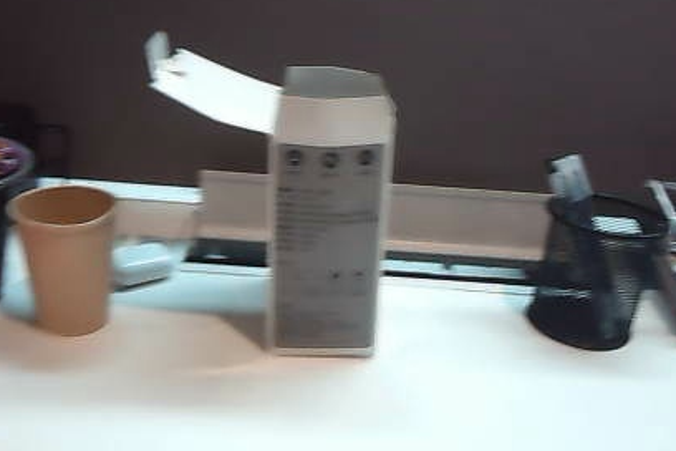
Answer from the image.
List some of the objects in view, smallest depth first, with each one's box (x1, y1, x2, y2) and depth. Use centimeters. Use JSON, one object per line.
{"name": "gray cardboard box", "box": [146, 33, 396, 355], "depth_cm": 47.4}
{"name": "brown paper cup", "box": [8, 186, 116, 337], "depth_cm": 51.3}
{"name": "black mesh pen holder", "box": [527, 196, 668, 350], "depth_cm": 57.5}
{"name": "white plastic object", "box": [113, 242, 176, 289], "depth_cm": 63.0}

